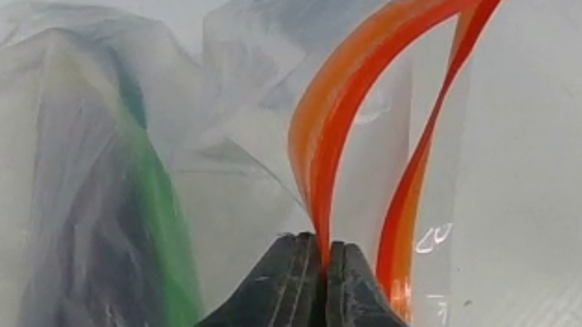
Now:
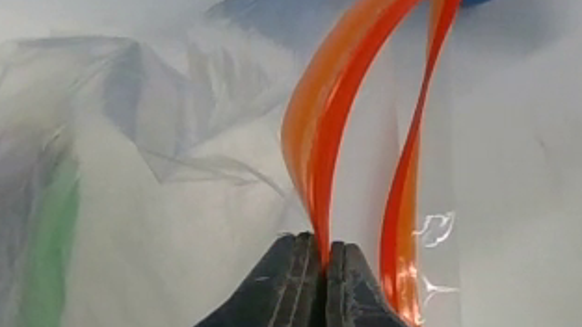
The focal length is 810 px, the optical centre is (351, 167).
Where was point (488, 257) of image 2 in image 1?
[575, 116]
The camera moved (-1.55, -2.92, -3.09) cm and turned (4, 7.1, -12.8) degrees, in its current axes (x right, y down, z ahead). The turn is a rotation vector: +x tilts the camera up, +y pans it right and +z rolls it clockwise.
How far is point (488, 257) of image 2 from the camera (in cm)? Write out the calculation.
Same point in image 1: (575, 116)
Lens distortion: small
Corrected for the turn = (575, 116) rotated by (-4, -7.1, 12.8) degrees = (470, 211)
Shift in y = 211 - 257 = -46 px
Pixels from centre = 211 - 167 = 44 px
Depth = (focal length * move down - pixels from centre * move ahead) / shift = (810 * (-2.92) - 44 * (-3.09)) / (-46) = (-2365.2 - (-135.96)) / (-46) = -2229.24 / (-46) = 48.5 cm
